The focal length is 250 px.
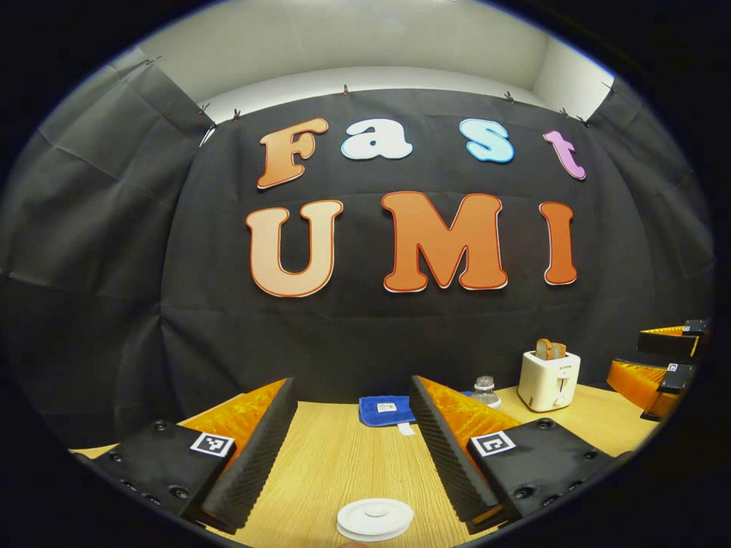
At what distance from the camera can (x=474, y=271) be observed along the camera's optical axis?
30.0 cm

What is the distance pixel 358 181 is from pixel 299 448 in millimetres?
386

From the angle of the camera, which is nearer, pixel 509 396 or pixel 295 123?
pixel 509 396

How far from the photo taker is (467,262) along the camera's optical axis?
11.85 inches

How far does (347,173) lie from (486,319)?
0.991ft

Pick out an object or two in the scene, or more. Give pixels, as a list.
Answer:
- white round teacup lid (375,518)
- white toaster (550,377)

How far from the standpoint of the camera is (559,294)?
29.0 centimetres

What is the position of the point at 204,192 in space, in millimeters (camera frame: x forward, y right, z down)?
(330, -274, -162)

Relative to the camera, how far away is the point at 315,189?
0.320 m

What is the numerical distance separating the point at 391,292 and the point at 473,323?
0.123 meters

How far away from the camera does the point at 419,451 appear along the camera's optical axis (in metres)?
0.182

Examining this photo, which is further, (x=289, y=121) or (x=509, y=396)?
(x=289, y=121)

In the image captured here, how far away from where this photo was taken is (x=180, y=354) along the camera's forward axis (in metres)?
0.301

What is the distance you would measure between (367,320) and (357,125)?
34.8 cm

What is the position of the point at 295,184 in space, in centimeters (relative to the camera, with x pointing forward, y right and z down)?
(32.2, -10.0, -14.9)

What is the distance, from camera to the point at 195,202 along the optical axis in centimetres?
32.6

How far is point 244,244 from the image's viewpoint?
317mm
